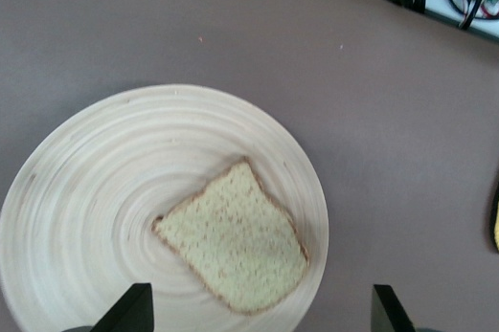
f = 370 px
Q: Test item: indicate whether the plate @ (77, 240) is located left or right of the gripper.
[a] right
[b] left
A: [b] left
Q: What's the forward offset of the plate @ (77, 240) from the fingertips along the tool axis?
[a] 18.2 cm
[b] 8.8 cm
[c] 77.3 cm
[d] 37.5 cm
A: [a] 18.2 cm
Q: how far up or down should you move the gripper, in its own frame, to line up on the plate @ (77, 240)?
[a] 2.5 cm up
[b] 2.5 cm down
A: [b] 2.5 cm down
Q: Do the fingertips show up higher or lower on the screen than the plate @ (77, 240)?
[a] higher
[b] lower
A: [b] lower
